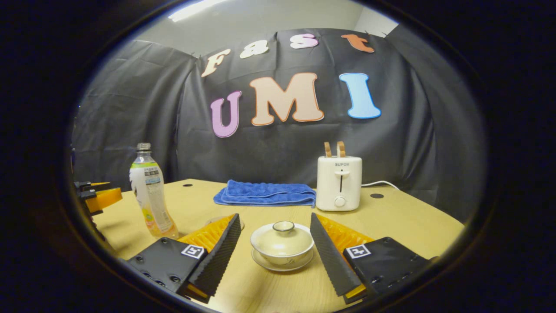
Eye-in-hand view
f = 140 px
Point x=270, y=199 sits 0.45 m from the camera.
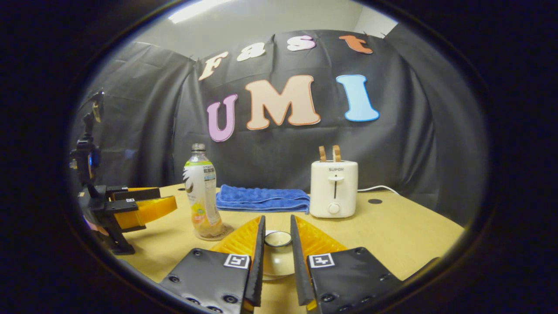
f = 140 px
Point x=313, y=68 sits 0.60 m from the camera.
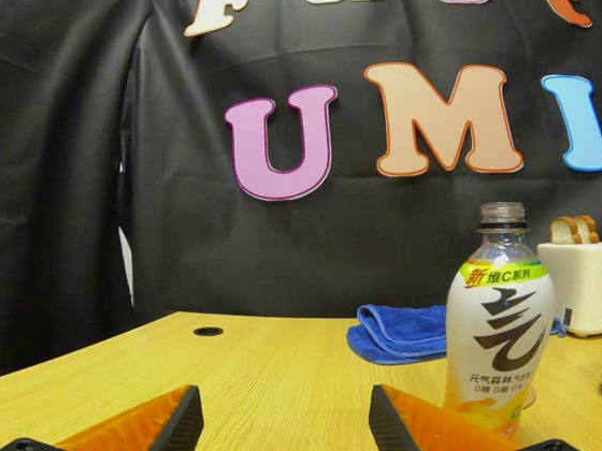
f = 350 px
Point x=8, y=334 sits 0.49 m from the camera.
